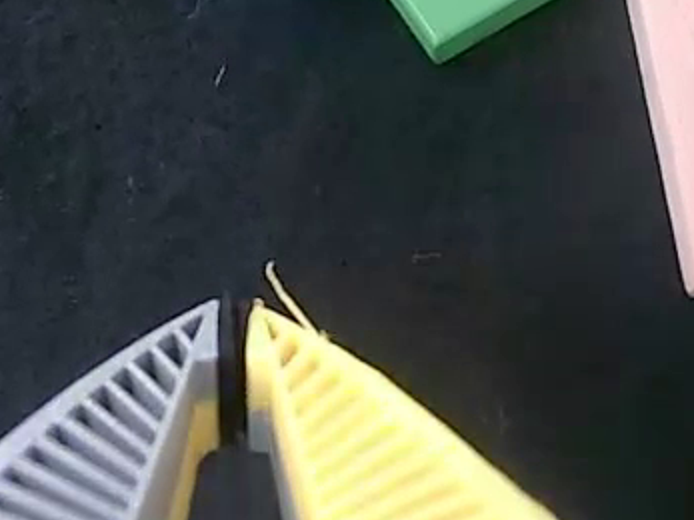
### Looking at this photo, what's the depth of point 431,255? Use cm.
16.4 centimetres.

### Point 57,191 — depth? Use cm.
17.6 centimetres.

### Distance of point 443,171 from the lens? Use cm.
16.7 centimetres.

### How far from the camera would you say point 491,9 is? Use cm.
16.6 centimetres.

